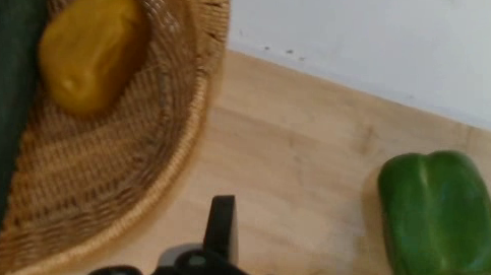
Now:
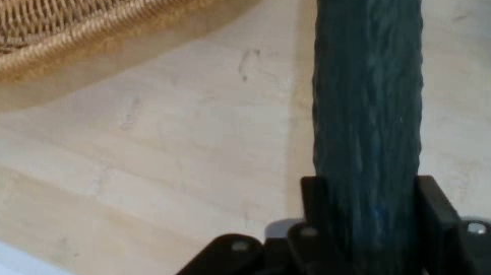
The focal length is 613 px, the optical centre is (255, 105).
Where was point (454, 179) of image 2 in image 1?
out of view
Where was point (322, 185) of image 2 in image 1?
out of view
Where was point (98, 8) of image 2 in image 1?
out of view
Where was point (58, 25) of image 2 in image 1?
out of view
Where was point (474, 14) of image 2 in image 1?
[326, 272]
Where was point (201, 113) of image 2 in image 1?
out of view
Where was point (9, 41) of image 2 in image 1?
out of view
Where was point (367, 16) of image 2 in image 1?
out of view
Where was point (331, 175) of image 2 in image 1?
out of view
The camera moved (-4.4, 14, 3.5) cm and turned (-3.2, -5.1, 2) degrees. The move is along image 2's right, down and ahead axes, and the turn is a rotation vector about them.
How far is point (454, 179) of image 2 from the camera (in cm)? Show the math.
In image 1: out of view, so can't triangulate
Depth by eye ≈ 34.6 cm
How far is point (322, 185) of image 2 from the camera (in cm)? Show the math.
In image 1: out of view, so can't triangulate
Depth by eye ≈ 17.3 cm
